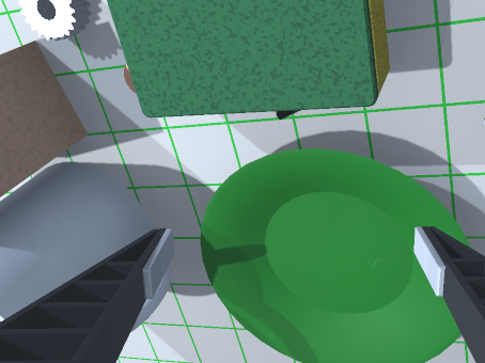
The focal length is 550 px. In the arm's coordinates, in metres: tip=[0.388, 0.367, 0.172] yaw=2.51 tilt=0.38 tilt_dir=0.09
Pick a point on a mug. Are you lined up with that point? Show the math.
Mug: at (43, 245)
Going straight down, the gripper lands at: (367, 88)
Offset right in the image ≈ -0.144 m
Offset up in the image ≈ -0.072 m
Image right, in the arm's axes = (cos(yaw), sin(yaw)) = (cos(2.51), sin(2.51)) = (-0.807, 0.590)
Image up, in the arm's axes = (-sin(yaw), cos(yaw)) = (-0.590, -0.807)
Move = offset right × image right + offset up × image up = -0.144 × (-0.807, 0.590) + (-0.072) × (-0.590, -0.807) = (0.159, -0.027) m
New position = tip + move = (0.388, 0.367) + (0.159, -0.027) = (0.547, 0.340) m
Length of the move = √(0.159² + (-0.027)²) = 0.161 m
Lined up (within 0.02 m)? 0.161 ≥ 0.02, so no
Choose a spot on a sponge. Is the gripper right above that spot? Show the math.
Sponge: at (250, 43)
Going straight down, the gripper lands at: (367, 88)
Offset right in the image ≈ -0.041 m
Offset up in the image ≈ 0.029 m
Image right, in the arm's axes = (cos(yaw), sin(yaw)) = (cos(2.51), sin(2.51)) = (-0.807, 0.590)
Image up, in the arm's axes = (-sin(yaw), cos(yaw)) = (-0.590, -0.807)
Move = offset right × image right + offset up × image up = -0.041 × (-0.807, 0.590) + 0.029 × (-0.590, -0.807) = (0.016, -0.048) m
New position = tip + move = (0.388, 0.367) + (0.016, -0.048) = (0.404, 0.319) m
Length of the move = √(0.016² + (-0.048)²) = 0.051 m
Lined up (within 0.02 m)? 0.051 ≥ 0.02, so no
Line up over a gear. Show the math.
Gear: at (45, 12)
Going straight down, the gripper lands at: (367, 88)
Offset right in the image ≈ -0.160 m
Offset up in the image ≈ 0.027 m
Image right, in the arm's axes = (cos(yaw), sin(yaw)) = (cos(2.51), sin(2.51)) = (-0.807, 0.590)
Image up, in the arm's axes = (-sin(yaw), cos(yaw)) = (-0.590, -0.807)
Move = offset right × image right + offset up × image up = -0.160 × (-0.807, 0.590) + 0.027 × (-0.590, -0.807) = (0.113, -0.116) m
New position = tip + move = (0.388, 0.367) + (0.113, -0.116) = (0.501, 0.251) m
Length of the move = √(0.113² + (-0.116)²) = 0.162 m
Lined up to begin with (within 0.02 m)? 0.162 ≥ 0.02, so no
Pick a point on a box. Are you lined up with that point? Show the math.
Box: at (6, 126)
Going straight down, the gripper lands at: (367, 88)
Offset right in the image ≈ -0.166 m
Offset up in the image ≈ -0.020 m
Image right, in the arm's axes = (cos(yaw), sin(yaw)) = (cos(2.51), sin(2.51)) = (-0.807, 0.590)
Image up, in the arm's axes = (-sin(yaw), cos(yaw)) = (-0.590, -0.807)
Move = offset right × image right + offset up × image up = -0.166 × (-0.807, 0.590) + (-0.020) × (-0.590, -0.807) = (0.146, -0.082) m
New position = tip + move = (0.388, 0.367) + (0.146, -0.082) = (0.534, 0.285) m
Length of the move = √(0.146² + (-0.082)²) = 0.167 m
Lined up (within 0.02 m)? 0.167 ≥ 0.02, so no
